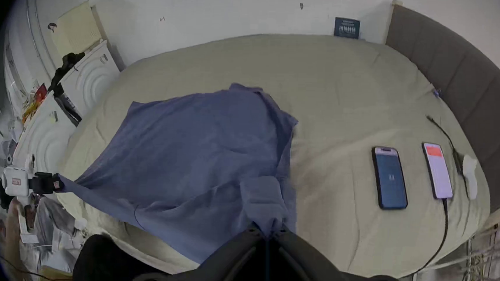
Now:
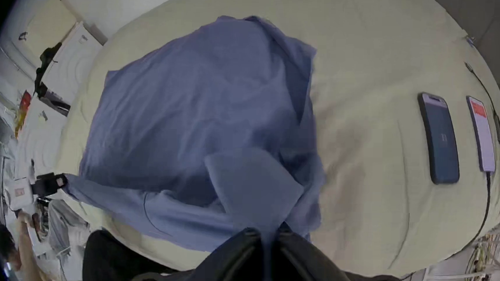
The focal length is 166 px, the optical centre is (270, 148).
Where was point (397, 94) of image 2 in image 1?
[354, 149]
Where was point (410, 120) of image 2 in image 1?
[362, 166]
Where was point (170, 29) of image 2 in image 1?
[190, 80]
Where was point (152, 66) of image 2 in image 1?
[177, 111]
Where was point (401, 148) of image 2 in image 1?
[353, 186]
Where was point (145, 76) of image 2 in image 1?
[170, 117]
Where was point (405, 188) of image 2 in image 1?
[356, 212]
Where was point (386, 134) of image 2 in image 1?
[341, 177]
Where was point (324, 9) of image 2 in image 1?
[310, 83]
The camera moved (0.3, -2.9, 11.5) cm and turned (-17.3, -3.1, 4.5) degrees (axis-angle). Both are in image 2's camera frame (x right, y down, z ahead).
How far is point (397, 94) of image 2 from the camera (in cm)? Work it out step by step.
Same point in image 1: (354, 149)
Lens distortion: too large to triangulate
Depth by eye ≈ 20.3 cm
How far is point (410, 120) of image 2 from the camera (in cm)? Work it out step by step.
Same point in image 1: (362, 166)
Lens distortion: too large to triangulate
Depth by eye ≈ 18.9 cm
